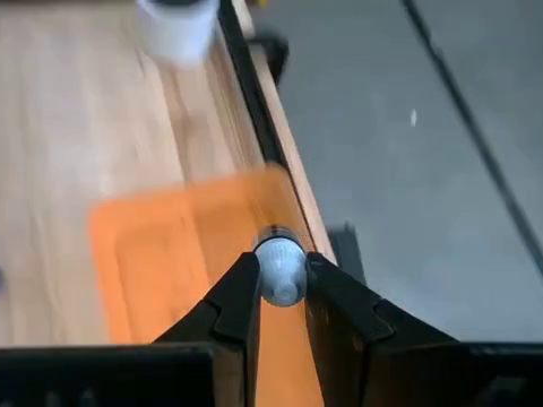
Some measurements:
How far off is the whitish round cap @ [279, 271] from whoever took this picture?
About 103 mm.

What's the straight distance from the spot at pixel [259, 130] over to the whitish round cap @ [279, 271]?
About 347 mm.

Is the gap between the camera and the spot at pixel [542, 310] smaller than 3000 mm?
Yes.

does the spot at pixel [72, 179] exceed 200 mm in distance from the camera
Yes.

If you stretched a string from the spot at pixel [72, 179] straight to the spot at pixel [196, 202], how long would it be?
About 131 mm.

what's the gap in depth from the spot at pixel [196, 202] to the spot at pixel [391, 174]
About 1100 mm.

